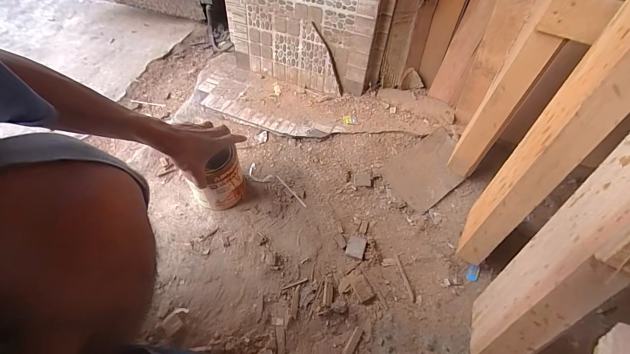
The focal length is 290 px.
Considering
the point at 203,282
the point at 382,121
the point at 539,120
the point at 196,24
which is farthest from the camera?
the point at 196,24

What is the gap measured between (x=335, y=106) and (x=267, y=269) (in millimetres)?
439

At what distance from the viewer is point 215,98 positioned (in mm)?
784

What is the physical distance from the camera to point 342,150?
70.7 centimetres

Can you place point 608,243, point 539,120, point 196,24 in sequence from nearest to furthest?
point 608,243 → point 539,120 → point 196,24

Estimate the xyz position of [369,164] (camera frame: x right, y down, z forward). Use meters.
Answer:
(0.127, -0.028, 0.686)

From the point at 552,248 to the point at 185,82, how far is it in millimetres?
949

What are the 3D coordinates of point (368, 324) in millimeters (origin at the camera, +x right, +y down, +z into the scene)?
(93, 259, 512)

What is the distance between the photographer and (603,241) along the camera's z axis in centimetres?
28.2

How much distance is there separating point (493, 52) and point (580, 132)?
0.383 metres

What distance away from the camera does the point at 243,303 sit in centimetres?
53.5

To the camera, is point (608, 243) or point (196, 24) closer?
point (608, 243)

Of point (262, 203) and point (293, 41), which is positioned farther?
point (293, 41)

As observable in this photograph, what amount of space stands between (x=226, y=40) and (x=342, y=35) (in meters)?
0.530

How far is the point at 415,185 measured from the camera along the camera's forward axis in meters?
0.657

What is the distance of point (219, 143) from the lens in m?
0.531

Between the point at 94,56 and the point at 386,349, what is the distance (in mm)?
1281

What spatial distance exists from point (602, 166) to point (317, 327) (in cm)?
46.3

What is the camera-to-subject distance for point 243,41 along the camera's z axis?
2.662 feet

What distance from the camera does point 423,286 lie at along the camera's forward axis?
0.548 metres

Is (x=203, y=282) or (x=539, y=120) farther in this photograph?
(x=203, y=282)

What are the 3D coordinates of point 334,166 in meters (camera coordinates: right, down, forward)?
(0.045, -0.024, 0.691)

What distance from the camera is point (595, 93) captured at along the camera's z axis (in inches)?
12.02
